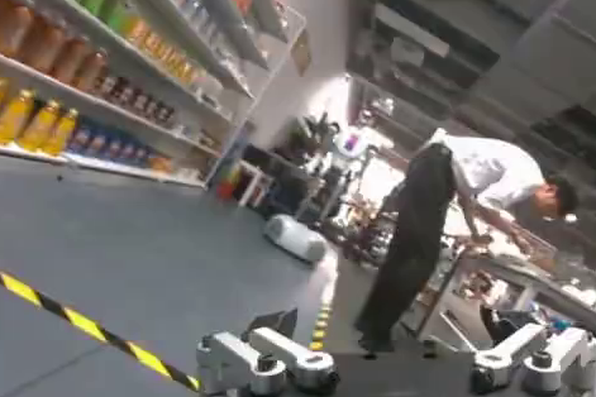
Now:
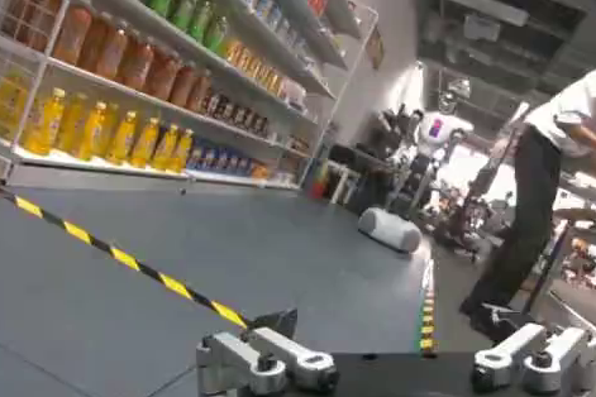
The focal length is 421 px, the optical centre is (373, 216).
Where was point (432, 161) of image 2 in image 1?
[346, 173]
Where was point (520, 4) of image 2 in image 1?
[444, 37]
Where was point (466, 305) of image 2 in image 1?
[359, 321]
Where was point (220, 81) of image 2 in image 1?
[119, 62]
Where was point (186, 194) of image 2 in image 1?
[63, 180]
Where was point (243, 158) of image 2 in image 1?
[141, 148]
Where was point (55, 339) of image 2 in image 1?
out of view
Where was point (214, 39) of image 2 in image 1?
[114, 16]
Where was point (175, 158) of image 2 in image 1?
[52, 139]
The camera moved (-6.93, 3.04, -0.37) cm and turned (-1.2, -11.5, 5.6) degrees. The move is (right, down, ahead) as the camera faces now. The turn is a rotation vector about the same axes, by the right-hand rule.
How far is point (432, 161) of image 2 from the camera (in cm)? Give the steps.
Same point in image 1: (346, 173)
Lens distortion: small
Corrected for the turn = (346, 173) rotated by (1.2, 11.5, -5.6) degrees = (426, 162)
Shift in x = 426 - 432 = -6 px, too small to triangulate
Depth ≈ 384.5 cm
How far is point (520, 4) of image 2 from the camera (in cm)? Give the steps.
Same point in image 1: (444, 37)
Lens distortion: small
Corrected for the turn = (444, 37) rotated by (1.2, 11.5, -5.6) degrees = (516, 6)
Shift in x = 516 - 520 = -4 px, too small to triangulate
Depth ≈ 529.7 cm
